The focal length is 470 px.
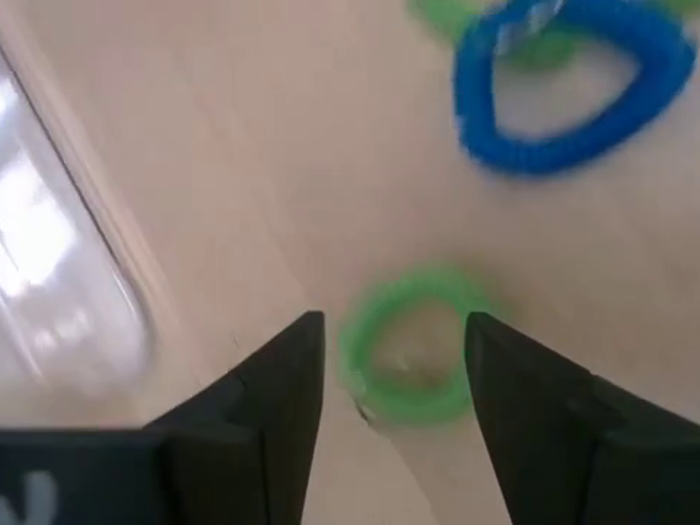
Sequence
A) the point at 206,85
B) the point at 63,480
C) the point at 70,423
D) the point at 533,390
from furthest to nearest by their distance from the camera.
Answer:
the point at 70,423, the point at 206,85, the point at 533,390, the point at 63,480

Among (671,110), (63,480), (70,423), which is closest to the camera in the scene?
(63,480)

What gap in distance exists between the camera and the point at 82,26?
0.584 feet

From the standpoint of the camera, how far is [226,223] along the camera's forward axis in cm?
16.8

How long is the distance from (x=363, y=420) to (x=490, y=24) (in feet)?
0.413

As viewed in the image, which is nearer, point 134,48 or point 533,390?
point 533,390

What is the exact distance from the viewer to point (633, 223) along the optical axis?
12.4 centimetres

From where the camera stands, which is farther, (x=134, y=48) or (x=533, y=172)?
(x=134, y=48)

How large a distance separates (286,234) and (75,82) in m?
0.107

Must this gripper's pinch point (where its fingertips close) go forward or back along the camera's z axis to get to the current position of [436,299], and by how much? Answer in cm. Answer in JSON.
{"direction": "forward", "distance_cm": 3.6}

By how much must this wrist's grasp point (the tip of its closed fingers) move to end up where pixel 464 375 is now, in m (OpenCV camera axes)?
(0.024, 0.016, 0.034)

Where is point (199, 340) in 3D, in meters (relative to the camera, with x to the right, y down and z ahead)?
(-0.057, 0.029, 0.179)

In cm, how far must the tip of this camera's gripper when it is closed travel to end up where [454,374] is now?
4.6

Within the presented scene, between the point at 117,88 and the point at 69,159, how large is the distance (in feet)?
0.122

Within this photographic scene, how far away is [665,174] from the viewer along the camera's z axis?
4.73 inches

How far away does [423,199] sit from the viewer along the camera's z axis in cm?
14.3

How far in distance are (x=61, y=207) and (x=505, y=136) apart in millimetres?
174

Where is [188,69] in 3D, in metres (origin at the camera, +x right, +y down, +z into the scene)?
(-0.056, -0.068, 0.165)

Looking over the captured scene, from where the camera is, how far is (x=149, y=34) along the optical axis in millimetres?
168

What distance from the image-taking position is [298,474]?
0.077 metres

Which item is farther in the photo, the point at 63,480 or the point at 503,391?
the point at 503,391

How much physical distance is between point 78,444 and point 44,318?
20.5 centimetres

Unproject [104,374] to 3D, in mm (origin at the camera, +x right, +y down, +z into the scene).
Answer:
(-103, 47, 197)

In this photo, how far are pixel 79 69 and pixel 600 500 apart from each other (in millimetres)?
210

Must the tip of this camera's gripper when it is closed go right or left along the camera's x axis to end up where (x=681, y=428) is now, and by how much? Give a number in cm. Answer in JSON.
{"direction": "right", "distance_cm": 3.0}

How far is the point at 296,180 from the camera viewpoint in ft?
0.515

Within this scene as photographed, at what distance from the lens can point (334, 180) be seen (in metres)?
0.152
